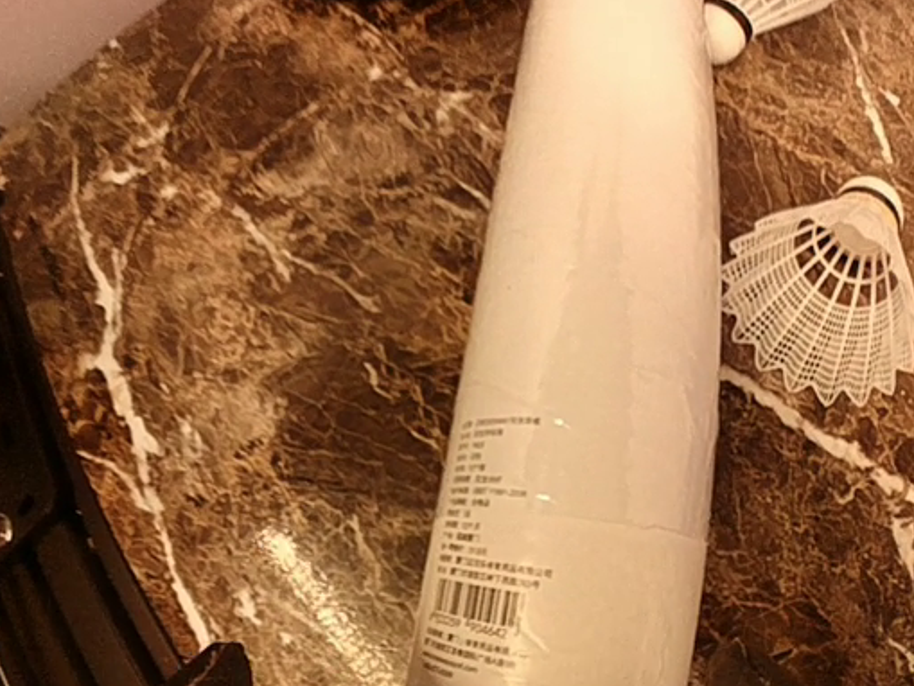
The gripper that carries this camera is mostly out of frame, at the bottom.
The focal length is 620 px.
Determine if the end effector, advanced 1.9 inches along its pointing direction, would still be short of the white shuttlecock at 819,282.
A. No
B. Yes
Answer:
B. Yes
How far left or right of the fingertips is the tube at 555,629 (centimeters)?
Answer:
Right: 1.4 centimeters.
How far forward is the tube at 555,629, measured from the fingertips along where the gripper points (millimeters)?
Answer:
14 millimeters.
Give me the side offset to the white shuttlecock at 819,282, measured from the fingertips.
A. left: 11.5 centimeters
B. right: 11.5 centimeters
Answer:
B. right: 11.5 centimeters
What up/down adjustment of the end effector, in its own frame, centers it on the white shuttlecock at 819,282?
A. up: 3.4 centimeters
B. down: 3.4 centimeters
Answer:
A. up: 3.4 centimeters
